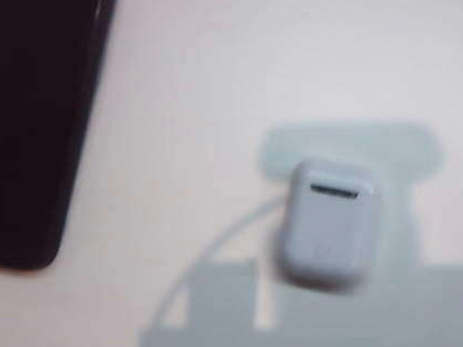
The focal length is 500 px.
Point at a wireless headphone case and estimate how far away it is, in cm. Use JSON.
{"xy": [329, 224], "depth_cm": 22.6}
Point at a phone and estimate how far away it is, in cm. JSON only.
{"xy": [25, 103], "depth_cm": 25.5}
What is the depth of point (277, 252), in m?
0.25
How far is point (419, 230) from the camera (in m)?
0.24
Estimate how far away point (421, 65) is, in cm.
25.0
